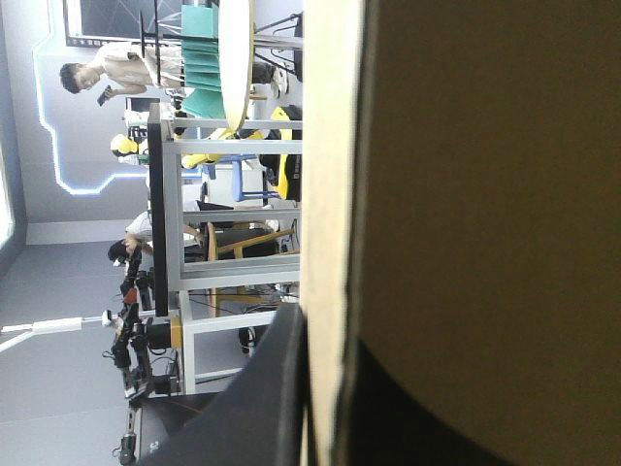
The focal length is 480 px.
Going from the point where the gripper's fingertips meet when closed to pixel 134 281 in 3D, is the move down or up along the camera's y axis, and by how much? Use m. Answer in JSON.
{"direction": "down", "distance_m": 0.312}

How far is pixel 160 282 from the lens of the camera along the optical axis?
6.331 ft

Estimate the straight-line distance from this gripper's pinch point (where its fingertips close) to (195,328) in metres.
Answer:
2.061

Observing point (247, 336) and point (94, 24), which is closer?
point (247, 336)

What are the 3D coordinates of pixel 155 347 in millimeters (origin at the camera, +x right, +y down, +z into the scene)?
(-663, 608, 2126)

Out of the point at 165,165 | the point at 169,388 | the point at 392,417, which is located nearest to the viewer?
the point at 392,417

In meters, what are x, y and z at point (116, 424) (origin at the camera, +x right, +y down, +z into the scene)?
(-1.204, 1.372, 3.082)

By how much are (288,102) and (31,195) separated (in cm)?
309.1

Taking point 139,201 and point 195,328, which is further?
point 139,201

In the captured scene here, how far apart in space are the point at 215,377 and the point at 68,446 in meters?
1.192

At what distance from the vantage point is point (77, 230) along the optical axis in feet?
17.298

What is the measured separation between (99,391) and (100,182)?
2507 mm

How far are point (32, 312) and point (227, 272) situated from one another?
2730 mm

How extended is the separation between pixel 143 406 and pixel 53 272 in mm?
3149

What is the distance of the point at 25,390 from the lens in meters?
3.303

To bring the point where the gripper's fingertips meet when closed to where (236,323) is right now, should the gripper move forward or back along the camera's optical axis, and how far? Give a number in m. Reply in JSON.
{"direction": "forward", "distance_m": 2.017}

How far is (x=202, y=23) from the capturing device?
2.169 meters

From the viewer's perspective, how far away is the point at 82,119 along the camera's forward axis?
4.864 meters

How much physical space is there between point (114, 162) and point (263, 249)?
231.5cm

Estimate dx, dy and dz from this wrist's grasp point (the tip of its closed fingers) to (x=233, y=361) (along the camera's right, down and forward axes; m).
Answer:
(-0.401, 0.804, 2.514)

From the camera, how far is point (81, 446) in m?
2.920

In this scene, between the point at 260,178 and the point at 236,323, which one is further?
the point at 260,178

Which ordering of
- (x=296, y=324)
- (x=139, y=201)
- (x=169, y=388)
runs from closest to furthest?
(x=296, y=324) < (x=169, y=388) < (x=139, y=201)

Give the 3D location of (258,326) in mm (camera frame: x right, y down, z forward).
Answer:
(-235, 579, 2364)

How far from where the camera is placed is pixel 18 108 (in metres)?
4.704

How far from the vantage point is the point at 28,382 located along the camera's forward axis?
3.381m

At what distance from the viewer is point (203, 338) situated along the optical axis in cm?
264.1
